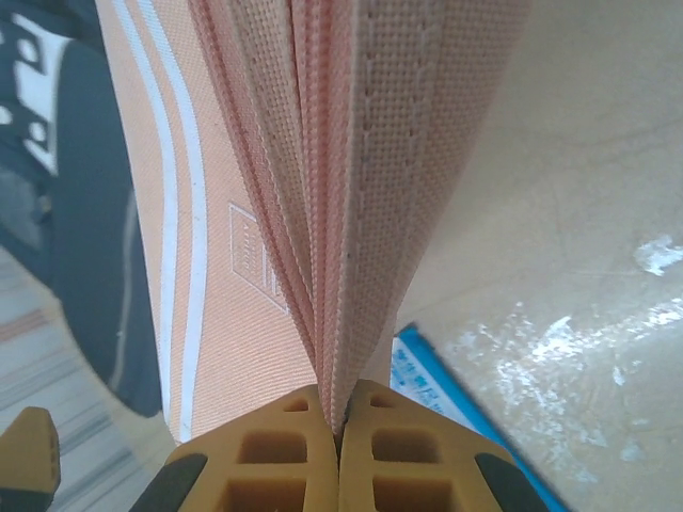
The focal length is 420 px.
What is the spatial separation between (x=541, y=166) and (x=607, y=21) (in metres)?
0.055

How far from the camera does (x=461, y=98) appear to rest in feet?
0.205

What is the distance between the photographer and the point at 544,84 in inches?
6.50

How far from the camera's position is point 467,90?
6.3 cm

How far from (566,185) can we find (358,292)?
0.144 meters

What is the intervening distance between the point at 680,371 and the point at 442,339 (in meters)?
0.106

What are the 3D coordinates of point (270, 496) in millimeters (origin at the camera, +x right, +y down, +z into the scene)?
(-10, 35, 60)

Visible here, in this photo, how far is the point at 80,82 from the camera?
0.255 m

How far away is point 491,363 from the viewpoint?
22.5cm

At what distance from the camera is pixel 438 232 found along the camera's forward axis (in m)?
0.216

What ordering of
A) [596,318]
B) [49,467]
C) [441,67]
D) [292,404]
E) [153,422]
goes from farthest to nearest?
[153,422], [49,467], [596,318], [292,404], [441,67]

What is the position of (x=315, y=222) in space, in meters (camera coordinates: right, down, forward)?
(-0.004, -0.005, 0.066)

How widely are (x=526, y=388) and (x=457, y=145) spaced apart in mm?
192

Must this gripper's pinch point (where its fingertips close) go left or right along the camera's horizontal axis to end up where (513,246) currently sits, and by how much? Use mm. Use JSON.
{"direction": "right", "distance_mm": 81}

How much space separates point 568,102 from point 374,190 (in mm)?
141

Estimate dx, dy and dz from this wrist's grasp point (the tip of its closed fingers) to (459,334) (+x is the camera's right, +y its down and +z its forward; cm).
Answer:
(6.5, 1.1, 13.6)

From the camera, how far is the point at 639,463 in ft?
0.642

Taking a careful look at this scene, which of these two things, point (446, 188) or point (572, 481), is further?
point (572, 481)

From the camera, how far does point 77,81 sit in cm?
25.7

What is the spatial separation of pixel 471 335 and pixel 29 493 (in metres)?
0.344

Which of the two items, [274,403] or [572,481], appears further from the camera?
[572,481]

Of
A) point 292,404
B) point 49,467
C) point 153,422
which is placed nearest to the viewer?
point 292,404

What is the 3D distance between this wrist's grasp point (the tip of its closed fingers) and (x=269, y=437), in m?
0.026

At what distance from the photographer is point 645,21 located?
0.142m

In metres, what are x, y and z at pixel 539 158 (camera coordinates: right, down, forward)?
(0.084, -0.040, 0.176)

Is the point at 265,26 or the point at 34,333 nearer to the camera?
the point at 265,26

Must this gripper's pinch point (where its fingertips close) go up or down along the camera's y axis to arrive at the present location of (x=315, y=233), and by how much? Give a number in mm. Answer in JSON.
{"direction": "up", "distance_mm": 37}
